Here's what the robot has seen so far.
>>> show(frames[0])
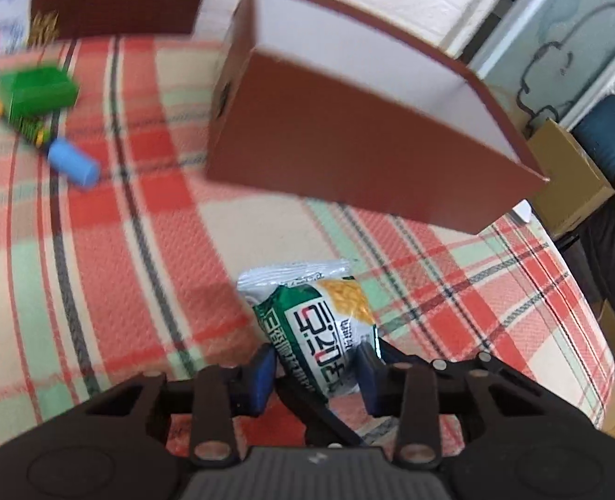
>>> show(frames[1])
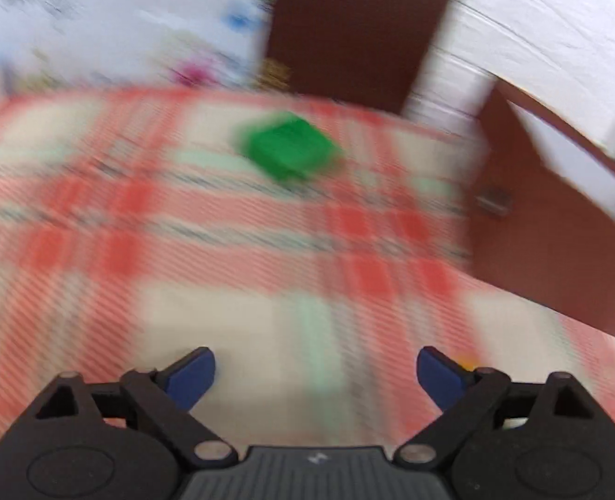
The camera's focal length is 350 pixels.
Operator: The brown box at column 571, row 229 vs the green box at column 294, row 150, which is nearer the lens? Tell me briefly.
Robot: Should be the brown box.
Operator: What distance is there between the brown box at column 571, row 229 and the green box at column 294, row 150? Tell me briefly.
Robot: I get 20.4 cm.
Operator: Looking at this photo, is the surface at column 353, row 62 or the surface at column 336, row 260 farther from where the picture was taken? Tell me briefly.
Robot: My answer is the surface at column 353, row 62.
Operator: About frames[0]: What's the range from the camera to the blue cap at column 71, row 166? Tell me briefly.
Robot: Close to 17.8 cm.
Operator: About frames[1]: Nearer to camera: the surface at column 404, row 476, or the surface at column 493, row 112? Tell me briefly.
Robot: The surface at column 404, row 476 is the nearer one.
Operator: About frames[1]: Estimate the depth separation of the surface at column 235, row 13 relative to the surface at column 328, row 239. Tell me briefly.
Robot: 6.7 cm farther.
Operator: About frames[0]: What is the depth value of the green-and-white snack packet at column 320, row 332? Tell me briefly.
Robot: Maybe 13.4 cm.
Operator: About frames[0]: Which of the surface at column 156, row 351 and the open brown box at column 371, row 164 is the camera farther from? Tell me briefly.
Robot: The open brown box at column 371, row 164.
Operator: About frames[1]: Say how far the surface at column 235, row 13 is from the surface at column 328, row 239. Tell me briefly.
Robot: Estimated: 26.3 cm.
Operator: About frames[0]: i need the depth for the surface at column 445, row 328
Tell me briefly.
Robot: It's 23.7 cm away.
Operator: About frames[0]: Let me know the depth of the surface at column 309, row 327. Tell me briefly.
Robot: Somewhere near 13.4 cm.
